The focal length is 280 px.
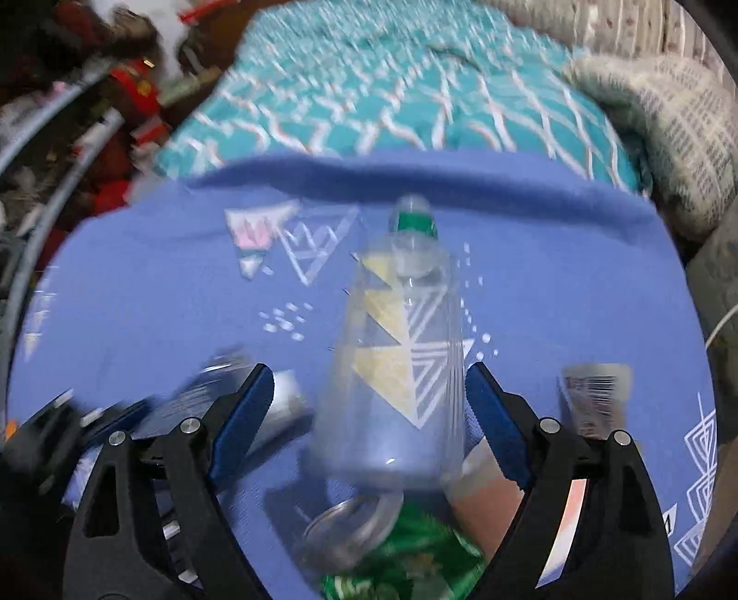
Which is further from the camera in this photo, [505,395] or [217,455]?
[505,395]

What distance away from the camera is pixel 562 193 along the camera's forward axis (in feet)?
0.740

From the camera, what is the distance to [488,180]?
0.238 meters

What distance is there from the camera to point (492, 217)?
0.252 meters

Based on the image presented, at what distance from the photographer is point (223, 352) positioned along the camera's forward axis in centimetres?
19.8

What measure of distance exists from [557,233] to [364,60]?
0.680 metres

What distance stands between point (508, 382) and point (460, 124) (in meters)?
0.320

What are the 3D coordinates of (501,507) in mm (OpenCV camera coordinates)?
(62, 98, 94)

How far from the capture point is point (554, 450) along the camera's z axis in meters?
0.057

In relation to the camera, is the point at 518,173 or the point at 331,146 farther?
the point at 331,146

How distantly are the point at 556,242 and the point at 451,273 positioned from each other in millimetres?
124

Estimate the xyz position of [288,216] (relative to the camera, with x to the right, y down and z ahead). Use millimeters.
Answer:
(-81, -80, 270)

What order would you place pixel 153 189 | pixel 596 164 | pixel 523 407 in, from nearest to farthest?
pixel 523 407 → pixel 596 164 → pixel 153 189

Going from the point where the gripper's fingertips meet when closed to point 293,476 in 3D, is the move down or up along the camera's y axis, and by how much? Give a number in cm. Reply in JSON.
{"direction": "down", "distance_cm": 7.7}

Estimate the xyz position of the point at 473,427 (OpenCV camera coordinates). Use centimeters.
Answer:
(6.4, 8.0, 15.3)

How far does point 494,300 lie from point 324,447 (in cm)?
16.1

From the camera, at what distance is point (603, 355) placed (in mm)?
167

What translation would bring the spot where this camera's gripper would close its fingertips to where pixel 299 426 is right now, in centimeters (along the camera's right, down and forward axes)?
(-4.6, 4.8, 3.8)

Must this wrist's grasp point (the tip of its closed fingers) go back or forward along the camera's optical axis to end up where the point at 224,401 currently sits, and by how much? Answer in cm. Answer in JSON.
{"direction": "back", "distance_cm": 4.6}

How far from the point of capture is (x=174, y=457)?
0.056 meters

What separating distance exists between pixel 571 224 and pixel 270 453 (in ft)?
1.115

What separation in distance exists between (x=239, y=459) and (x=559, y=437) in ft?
0.324

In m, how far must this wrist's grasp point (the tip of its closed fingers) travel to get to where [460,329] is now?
0.090

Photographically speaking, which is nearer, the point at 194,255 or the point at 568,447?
the point at 568,447

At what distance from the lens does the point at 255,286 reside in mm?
228

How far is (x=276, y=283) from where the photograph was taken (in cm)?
22.8

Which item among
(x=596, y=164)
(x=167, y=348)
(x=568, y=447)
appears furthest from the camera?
(x=596, y=164)
